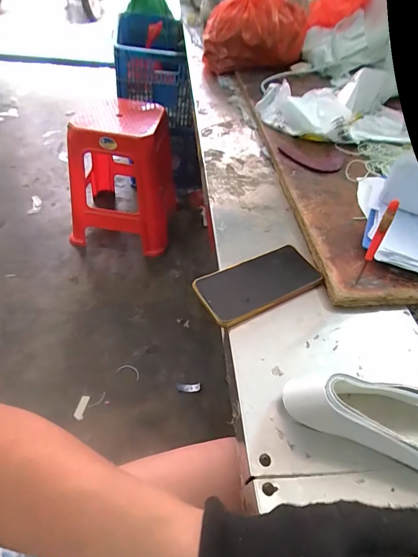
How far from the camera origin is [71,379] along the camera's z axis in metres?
1.124

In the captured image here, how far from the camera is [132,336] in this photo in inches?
48.28

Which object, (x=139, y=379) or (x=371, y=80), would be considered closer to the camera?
(x=371, y=80)

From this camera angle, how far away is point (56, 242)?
1516 millimetres

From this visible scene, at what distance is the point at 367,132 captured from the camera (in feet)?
2.430

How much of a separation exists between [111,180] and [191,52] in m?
0.760

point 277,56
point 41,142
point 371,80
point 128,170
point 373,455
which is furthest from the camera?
point 41,142

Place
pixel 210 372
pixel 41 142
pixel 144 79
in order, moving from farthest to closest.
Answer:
pixel 41 142
pixel 144 79
pixel 210 372

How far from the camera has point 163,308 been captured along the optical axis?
132.3 centimetres

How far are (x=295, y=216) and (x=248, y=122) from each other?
0.325 metres

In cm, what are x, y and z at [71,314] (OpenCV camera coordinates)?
(-49.5, 13.1, 129.4)

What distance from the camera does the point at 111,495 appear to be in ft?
0.646

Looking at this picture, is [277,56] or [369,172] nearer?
[369,172]

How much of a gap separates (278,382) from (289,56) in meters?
0.913

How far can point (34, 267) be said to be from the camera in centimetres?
138.0

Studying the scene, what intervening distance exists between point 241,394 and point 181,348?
825 mm

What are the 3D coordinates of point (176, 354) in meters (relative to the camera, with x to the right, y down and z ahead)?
(-0.105, 0.245, 1.154)

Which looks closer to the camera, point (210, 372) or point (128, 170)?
point (210, 372)

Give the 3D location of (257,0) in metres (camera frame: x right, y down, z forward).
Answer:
(0.115, -0.667, 0.860)

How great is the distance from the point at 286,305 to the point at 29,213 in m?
1.559

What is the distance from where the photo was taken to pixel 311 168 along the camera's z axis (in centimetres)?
64.1

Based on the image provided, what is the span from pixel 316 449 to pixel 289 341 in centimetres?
11.5

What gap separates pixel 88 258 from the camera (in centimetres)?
148.9
